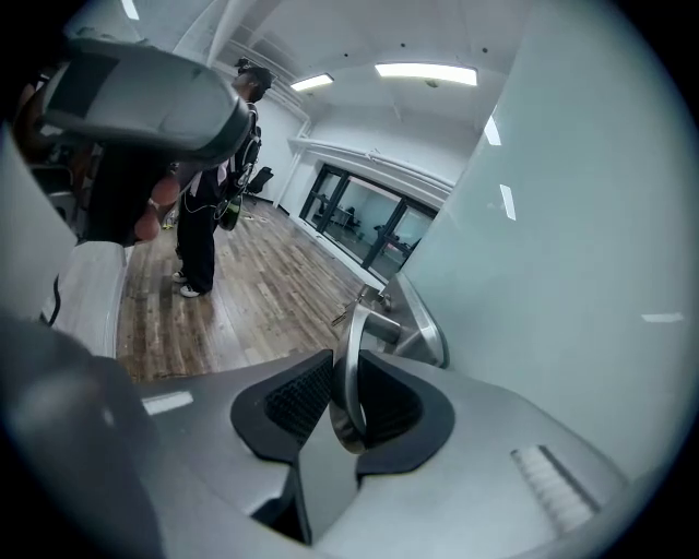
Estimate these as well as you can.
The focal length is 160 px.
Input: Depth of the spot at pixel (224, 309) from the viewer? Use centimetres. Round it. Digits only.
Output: 108
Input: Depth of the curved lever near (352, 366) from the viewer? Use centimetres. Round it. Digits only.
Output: 10
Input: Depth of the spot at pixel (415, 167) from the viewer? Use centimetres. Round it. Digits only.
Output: 216
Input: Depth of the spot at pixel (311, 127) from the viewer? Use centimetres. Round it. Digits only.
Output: 344
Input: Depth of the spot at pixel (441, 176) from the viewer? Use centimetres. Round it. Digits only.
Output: 212
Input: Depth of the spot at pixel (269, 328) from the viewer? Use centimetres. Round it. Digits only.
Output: 120
